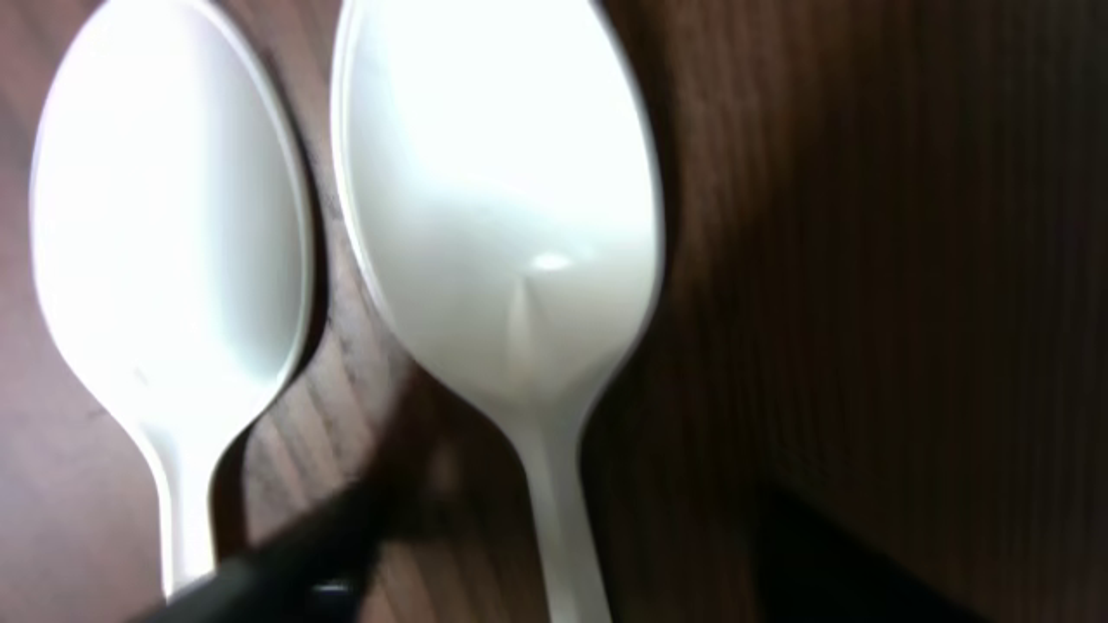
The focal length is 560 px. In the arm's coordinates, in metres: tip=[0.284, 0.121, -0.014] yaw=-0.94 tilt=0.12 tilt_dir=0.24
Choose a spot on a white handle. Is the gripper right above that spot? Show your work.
White handle: pixel (575, 596)
Where the gripper would land: (552, 506)
Error right in the image ≈ 0.005 m
Error up in the image ≈ -0.021 m
Image right, in the arm's axes = (cos(yaw), sin(yaw)) = (cos(-0.94), sin(-0.94)) = (0.590, -0.808)
Image up, in the arm's axes = (-sin(yaw), cos(yaw)) = (0.808, 0.590)
Move = error right × image right + error up × image up = 0.005 × (0.590, -0.808) + (-0.021) × (0.808, 0.590) = (-0.014, -0.016) m
New position = tip + move = (0.284, 0.121) + (-0.014, -0.016) = (0.270, 0.105) m
Distance to move = √((-0.014)² + (-0.016)²) = 0.021 m
Lined up (within 0.02 m)? 0.021 ≥ 0.02, so no
